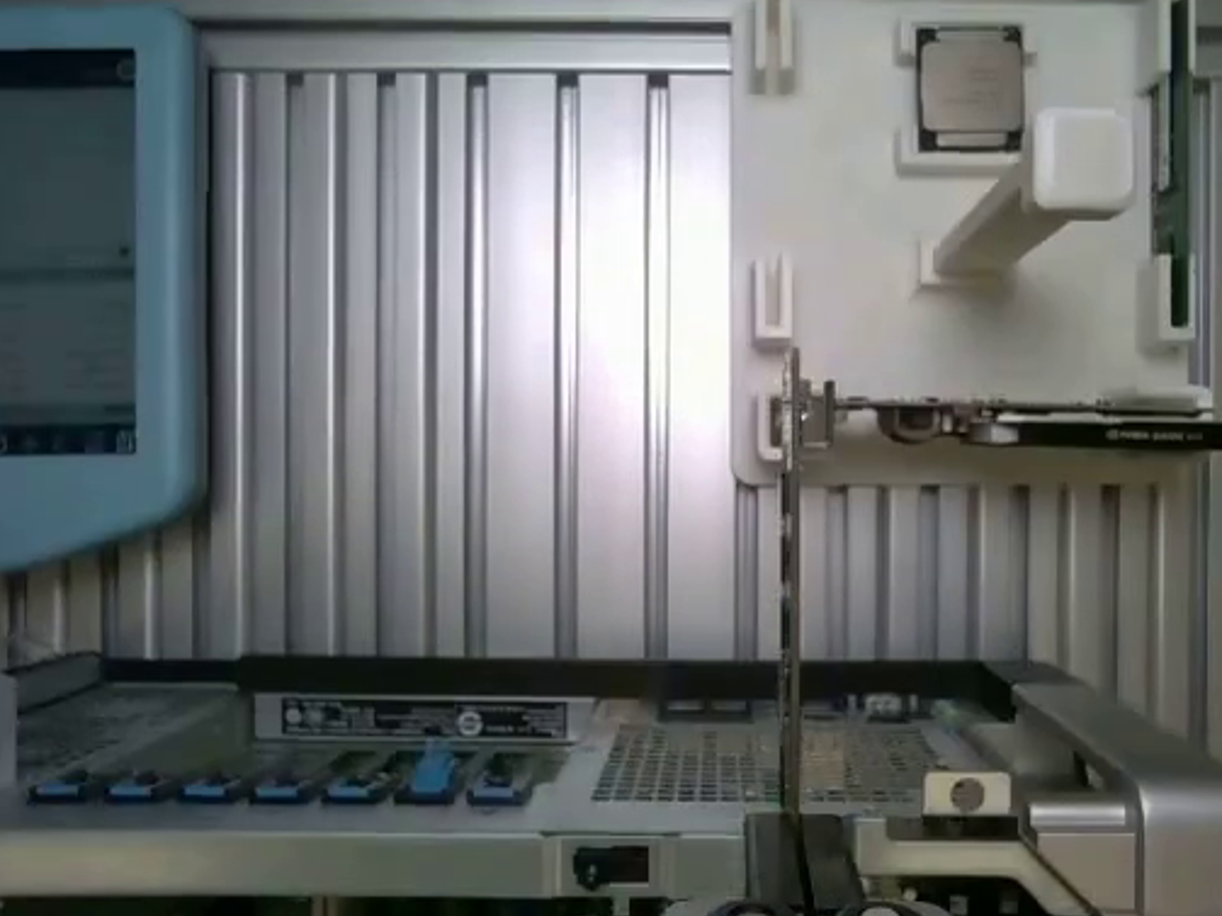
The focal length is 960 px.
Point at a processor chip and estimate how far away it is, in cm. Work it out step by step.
Position in the image: (965, 66)
Opposite edges: (970, 27), (970, 151)
Apparent size = 151 - 27 = 124 px
True size ≈ 5.3 cm
Depth = focal length · true size / apparent size = 960 · 5.3 / 124 = 41.0 cm
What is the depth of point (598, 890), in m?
0.247
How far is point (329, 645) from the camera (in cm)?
41.1
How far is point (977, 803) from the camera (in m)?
0.263
